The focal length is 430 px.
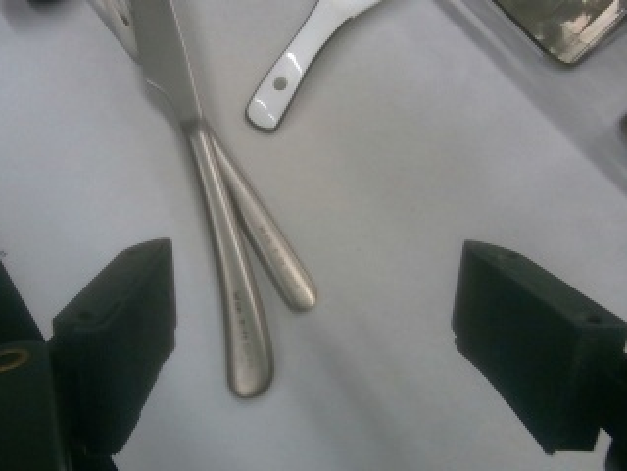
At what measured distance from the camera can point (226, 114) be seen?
0.192 metres

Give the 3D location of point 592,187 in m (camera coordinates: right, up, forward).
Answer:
(0.125, 0.022, 0.202)

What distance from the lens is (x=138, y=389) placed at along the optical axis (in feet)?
0.249

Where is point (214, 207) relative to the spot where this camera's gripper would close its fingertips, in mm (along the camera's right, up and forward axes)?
(-39, 18, 58)

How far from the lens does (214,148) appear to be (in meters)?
0.180

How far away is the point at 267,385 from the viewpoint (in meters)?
0.159

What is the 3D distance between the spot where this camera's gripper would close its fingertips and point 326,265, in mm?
66

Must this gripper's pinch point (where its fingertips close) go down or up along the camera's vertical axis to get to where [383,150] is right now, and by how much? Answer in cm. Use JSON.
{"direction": "up", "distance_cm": 4.5}

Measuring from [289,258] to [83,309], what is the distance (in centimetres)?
11.0

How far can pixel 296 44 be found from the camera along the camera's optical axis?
0.625 ft

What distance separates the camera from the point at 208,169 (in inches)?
6.86

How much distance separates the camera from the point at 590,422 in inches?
2.87

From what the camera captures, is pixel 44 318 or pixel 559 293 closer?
pixel 559 293

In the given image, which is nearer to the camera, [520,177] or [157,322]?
[157,322]

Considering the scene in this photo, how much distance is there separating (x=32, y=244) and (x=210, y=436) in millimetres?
106

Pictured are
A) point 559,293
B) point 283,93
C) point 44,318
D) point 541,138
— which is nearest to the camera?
point 559,293

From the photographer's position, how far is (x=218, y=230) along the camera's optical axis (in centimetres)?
16.9

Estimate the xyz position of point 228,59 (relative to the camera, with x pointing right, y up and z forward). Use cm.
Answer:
(-4.1, 8.4, 20.0)

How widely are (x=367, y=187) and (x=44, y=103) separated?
0.151m

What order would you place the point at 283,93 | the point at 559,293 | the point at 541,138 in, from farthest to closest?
the point at 541,138, the point at 283,93, the point at 559,293

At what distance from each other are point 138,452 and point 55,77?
6.57 inches

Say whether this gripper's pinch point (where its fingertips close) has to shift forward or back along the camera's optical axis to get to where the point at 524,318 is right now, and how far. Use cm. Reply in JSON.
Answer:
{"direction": "back", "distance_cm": 3.2}

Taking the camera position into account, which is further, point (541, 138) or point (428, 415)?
point (541, 138)

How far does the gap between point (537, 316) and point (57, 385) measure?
0.257 ft

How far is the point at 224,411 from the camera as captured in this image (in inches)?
6.20

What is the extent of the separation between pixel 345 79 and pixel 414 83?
33 millimetres

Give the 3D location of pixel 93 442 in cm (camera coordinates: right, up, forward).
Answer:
(-3.5, -3.3, 6.4)
